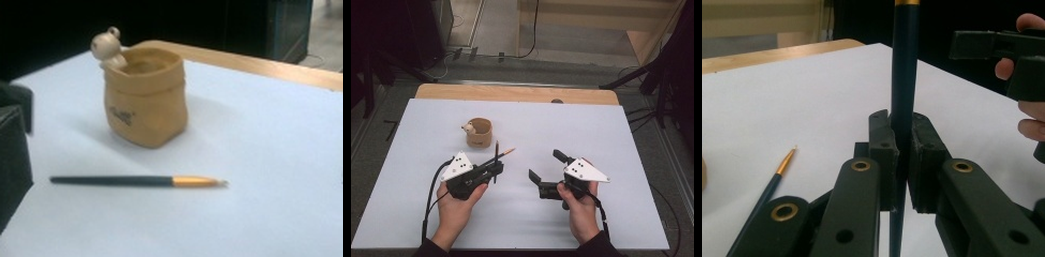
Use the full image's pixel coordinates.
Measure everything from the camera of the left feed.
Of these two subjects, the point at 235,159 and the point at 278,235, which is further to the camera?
the point at 235,159

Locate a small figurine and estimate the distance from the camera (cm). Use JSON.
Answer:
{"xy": [108, 47], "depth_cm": 30.0}

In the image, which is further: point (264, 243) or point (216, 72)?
point (216, 72)

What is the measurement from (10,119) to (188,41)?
4.659ft

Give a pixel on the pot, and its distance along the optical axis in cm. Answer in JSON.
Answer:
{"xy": [145, 97], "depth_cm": 29.4}

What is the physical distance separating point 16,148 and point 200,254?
0.163m

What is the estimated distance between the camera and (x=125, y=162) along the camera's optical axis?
1.016 feet

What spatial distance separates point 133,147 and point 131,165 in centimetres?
3.0

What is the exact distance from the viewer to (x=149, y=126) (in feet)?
1.013

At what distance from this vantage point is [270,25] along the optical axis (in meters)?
1.514

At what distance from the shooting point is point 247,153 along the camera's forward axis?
0.305 meters

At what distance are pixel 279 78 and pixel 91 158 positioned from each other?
293 mm

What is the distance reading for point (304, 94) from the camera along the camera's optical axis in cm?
39.0

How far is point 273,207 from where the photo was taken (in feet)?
0.809

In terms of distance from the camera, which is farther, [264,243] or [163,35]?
[163,35]

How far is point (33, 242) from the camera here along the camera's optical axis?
23.8 centimetres

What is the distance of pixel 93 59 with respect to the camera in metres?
0.559

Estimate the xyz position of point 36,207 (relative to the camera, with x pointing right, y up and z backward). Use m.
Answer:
(-0.108, -0.064, -0.268)

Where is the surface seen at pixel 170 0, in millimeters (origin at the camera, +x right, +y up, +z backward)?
(-3, 521, -1376)
